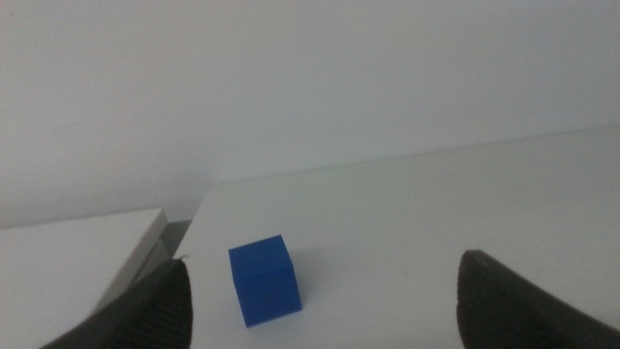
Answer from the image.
i wonder if the blue cube is wider than 3 cm
Options: Yes | No
Answer:
Yes
